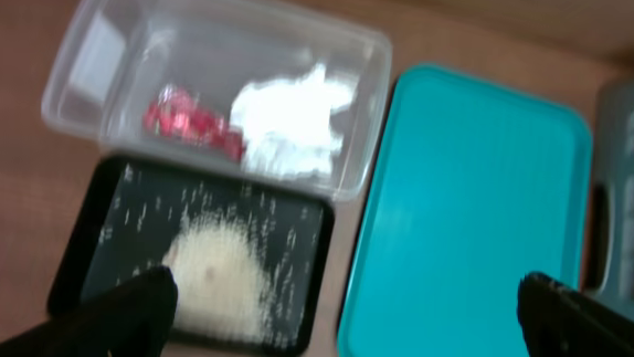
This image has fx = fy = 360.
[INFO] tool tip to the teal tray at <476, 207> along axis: 13.5 inches
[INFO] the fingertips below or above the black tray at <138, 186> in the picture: below
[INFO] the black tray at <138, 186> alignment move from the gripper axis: left 9.9 inches and down 5.7 inches
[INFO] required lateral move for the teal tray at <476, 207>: right
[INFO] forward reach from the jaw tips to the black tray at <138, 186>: 11.7 inches
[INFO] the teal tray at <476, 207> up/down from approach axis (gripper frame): down 8.0 inches
